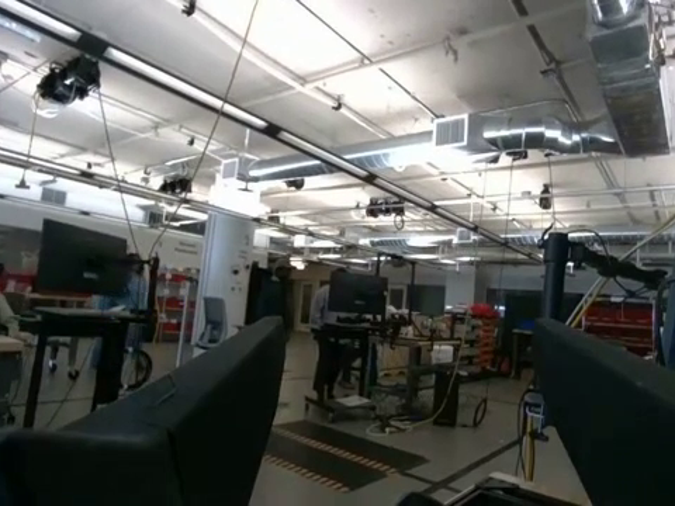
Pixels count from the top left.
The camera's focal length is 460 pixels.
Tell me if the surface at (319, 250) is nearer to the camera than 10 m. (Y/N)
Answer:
Y
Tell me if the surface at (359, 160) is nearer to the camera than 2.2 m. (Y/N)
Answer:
N
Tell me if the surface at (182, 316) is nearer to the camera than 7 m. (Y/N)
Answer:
Y
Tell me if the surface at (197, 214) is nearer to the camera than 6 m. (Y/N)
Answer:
Y
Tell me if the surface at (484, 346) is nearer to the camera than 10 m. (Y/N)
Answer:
Y
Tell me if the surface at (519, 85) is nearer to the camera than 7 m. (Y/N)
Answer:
Y
